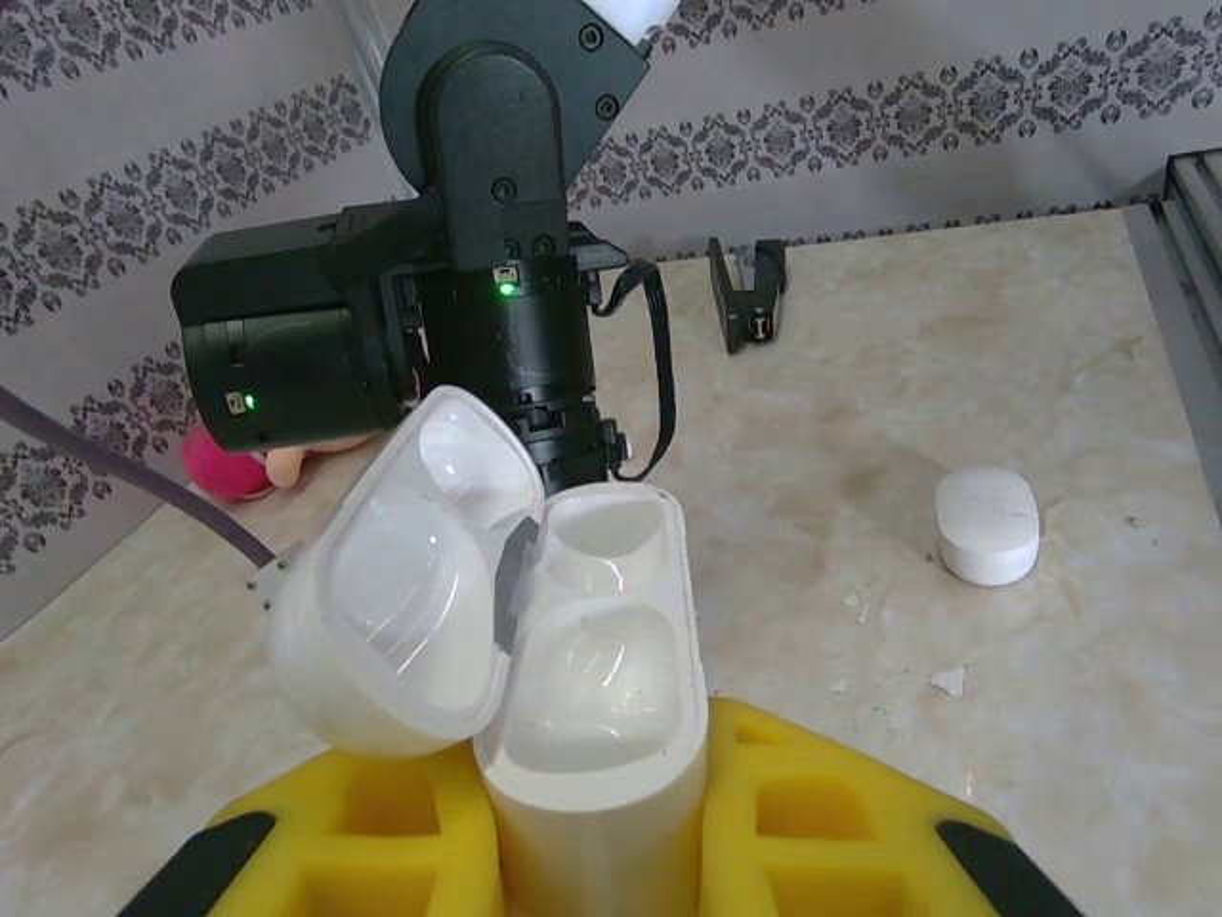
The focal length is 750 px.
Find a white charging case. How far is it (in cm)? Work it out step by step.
Location: (583, 717)
Endpoints: (350, 492), (704, 792)
Apparent span = √((704 − 350)² + (792 − 492)²) = 464 px
Physical span ≈ 4.3 cm
Depth = focal length × physical span ÷ apparent span = 750 × 4.3 ÷ 464 = 7.0 cm
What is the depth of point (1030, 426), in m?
0.401
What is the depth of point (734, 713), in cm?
8.3
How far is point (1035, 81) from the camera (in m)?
0.611
